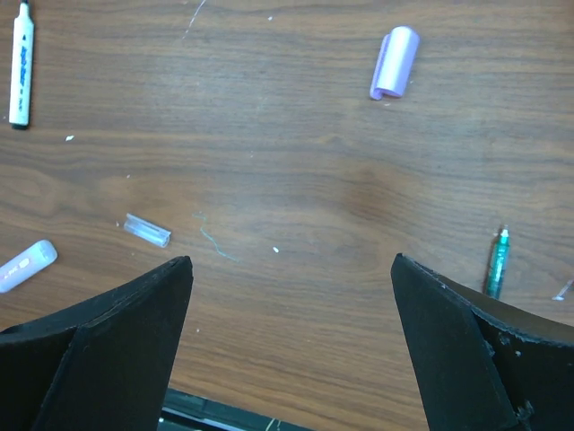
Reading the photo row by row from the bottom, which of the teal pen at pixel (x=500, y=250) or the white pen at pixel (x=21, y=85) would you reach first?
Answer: The teal pen.
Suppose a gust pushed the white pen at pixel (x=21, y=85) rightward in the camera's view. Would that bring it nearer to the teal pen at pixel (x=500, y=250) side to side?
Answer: Yes.
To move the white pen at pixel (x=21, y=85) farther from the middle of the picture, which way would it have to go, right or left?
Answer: Left.
